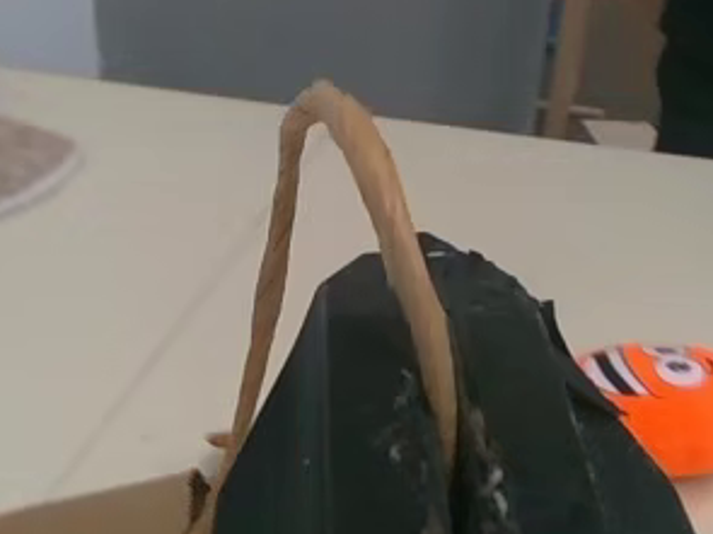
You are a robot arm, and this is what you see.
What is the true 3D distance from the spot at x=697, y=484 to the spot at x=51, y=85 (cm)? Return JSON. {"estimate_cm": 56.9}
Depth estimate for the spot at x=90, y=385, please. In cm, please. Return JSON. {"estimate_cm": 44.2}
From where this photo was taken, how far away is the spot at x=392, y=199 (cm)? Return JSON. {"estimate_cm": 7.6}
